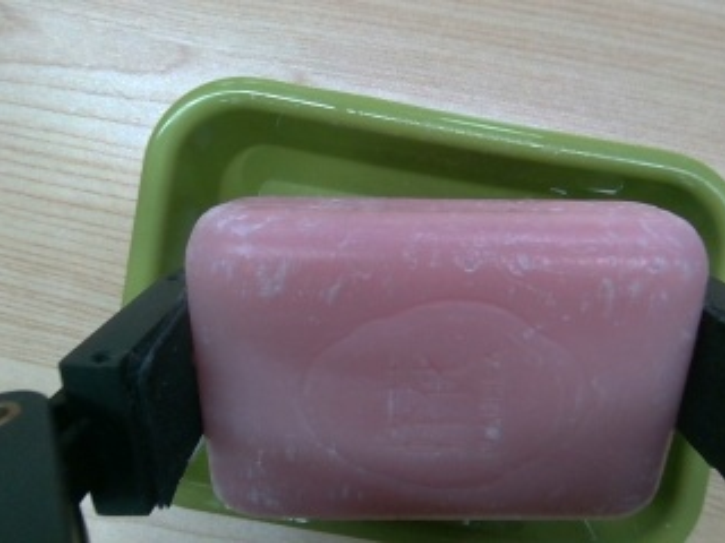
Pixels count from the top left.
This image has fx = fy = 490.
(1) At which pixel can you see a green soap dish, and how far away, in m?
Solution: column 182, row 145, 0.10m
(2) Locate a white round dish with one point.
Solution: not in view
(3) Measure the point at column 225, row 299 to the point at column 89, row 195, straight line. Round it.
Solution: ~0.10m
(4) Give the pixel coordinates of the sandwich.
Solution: sandwich not found
